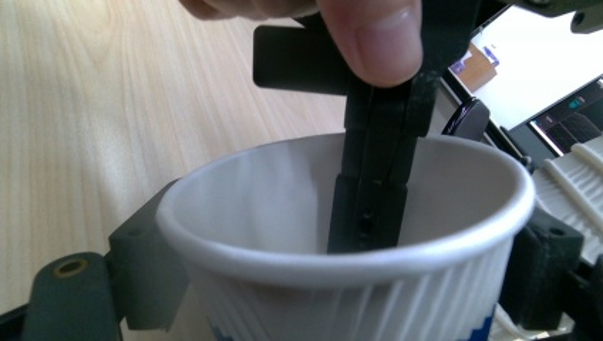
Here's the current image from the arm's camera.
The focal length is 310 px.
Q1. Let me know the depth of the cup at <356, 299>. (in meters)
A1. 0.048

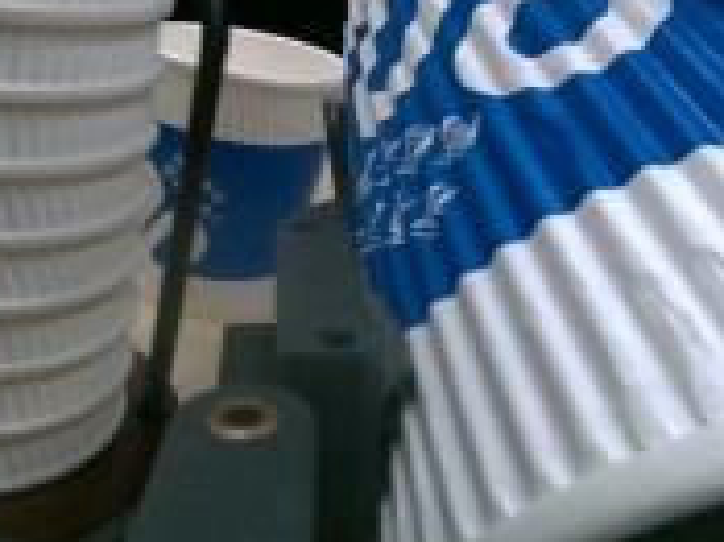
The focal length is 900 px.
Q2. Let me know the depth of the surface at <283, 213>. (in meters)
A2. 0.302

